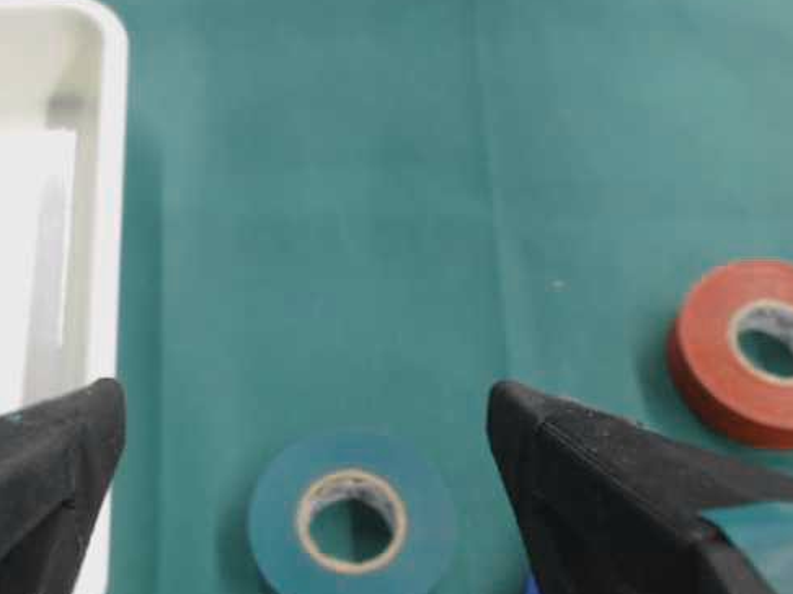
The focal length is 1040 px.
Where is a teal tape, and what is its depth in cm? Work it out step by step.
Pixel: (366, 467)
Edges: (248, 528), (454, 528)
Size in the image = 454 - 248 = 206 px
Actual size ≈ 7.0 cm
Distance from the camera = focal length × actual size / size in the image = 1040 × 7.0 / 206 = 35.3 cm
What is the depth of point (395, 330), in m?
0.412
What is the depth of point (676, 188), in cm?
45.0
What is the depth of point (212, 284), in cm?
42.2
